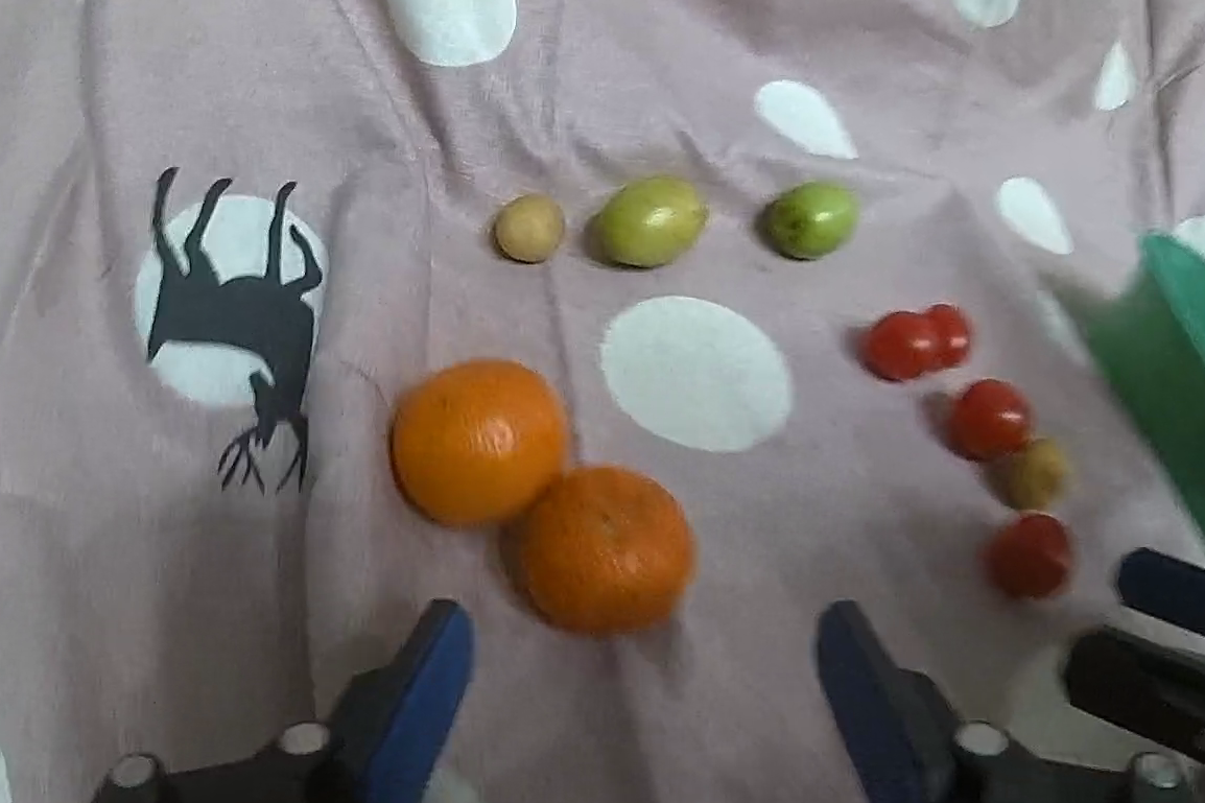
(1) If the aim is to nudge the orange seen at (481, 432) so it ends up nearer the red tomato seen at (1026, 560), should the gripper contact the orange seen at (481, 432) on its left or right side from the camera's perspective?
Solution: left
(2) Does nudging the orange seen at (481, 432) toward the right edge of the picture mean closing in on the red tomato seen at (1026, 560) sideways?
Solution: yes
